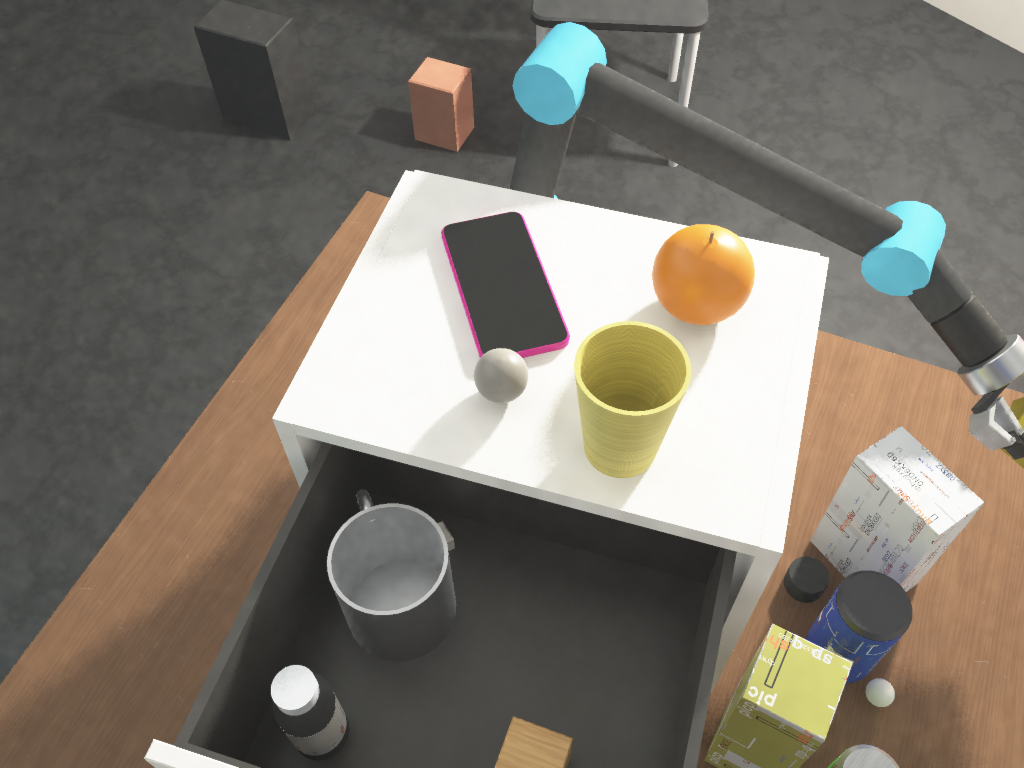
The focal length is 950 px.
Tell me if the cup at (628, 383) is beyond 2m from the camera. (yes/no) no
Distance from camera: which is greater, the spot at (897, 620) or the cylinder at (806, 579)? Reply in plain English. In terms of distance to the camera, between the spot at (897, 620) and the cylinder at (806, 579) the larger belongs to the cylinder at (806, 579).
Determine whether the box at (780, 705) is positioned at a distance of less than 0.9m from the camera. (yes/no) yes
